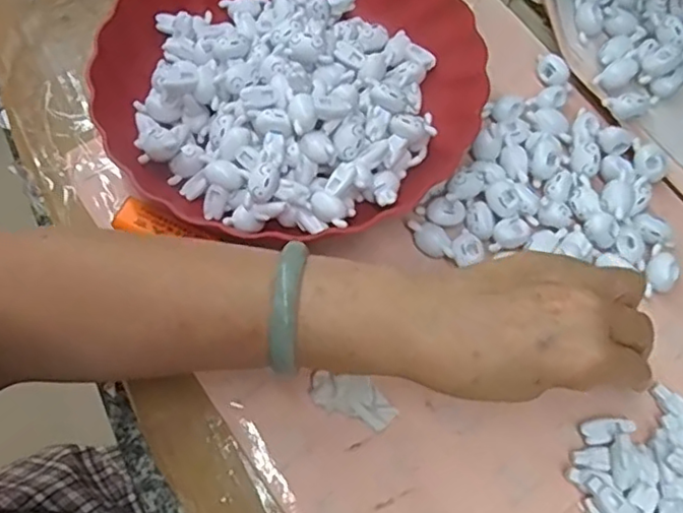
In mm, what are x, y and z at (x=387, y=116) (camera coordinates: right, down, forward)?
(29, -89, 394)

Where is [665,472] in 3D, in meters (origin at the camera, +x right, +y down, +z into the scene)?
(0.169, 0.113, 0.333)

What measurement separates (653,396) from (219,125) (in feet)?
0.989

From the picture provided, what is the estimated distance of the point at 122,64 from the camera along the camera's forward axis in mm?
404

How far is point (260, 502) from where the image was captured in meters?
0.330

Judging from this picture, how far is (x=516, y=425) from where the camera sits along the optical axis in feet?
1.156

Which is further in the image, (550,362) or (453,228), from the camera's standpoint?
(453,228)

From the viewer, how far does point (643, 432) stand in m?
0.349

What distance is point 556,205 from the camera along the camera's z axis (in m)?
0.385

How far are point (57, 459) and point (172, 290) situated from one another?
8.35 inches

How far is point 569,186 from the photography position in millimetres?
401

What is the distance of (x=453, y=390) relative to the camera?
0.293 metres

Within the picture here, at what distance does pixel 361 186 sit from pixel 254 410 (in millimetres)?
143

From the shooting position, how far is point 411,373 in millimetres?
291

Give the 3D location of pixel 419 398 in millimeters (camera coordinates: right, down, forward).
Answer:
(43, 80, 352)

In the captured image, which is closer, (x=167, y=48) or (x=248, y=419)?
(x=248, y=419)

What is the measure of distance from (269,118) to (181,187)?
0.075m

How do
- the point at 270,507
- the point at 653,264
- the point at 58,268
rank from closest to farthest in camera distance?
the point at 58,268 → the point at 270,507 → the point at 653,264

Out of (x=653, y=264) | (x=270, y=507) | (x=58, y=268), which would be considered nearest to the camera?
(x=58, y=268)

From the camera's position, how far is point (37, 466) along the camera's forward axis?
0.403m

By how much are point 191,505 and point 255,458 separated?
0.140 feet

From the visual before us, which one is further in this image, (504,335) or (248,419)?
(248,419)

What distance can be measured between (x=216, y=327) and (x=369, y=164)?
0.153m
